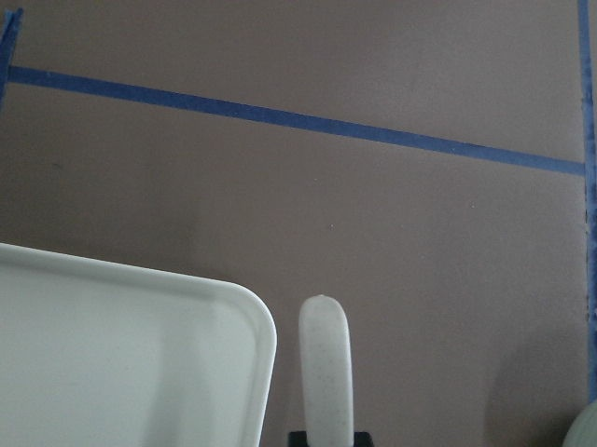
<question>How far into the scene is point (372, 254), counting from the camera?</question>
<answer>That's 28.1 cm.</answer>
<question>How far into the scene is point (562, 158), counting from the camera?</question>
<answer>That's 32.1 cm.</answer>
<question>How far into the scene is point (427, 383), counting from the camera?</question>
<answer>That's 27.6 cm.</answer>
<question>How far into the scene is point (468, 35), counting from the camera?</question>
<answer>That's 32.0 cm.</answer>
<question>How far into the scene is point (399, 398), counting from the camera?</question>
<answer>That's 27.1 cm.</answer>
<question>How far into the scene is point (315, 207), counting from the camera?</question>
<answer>That's 27.7 cm.</answer>
